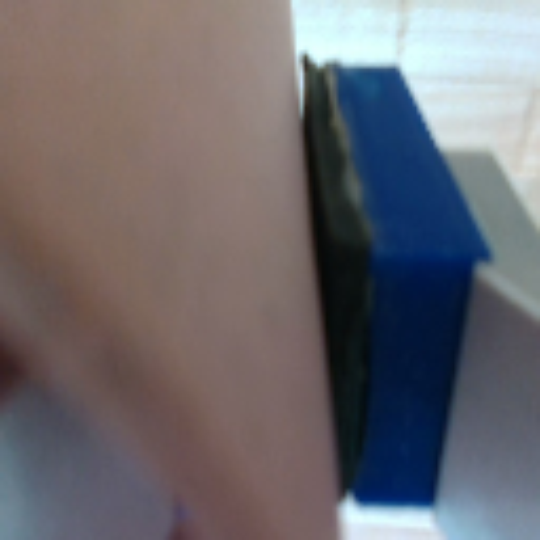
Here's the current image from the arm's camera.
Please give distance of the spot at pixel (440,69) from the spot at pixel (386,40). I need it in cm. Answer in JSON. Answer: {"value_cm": 3.1}
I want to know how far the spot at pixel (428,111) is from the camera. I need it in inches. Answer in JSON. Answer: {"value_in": 10.8}
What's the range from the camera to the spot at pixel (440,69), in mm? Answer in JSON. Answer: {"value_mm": 265}
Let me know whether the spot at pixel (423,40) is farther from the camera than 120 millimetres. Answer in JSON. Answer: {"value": true}
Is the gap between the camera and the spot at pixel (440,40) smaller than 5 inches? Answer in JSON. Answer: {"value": false}
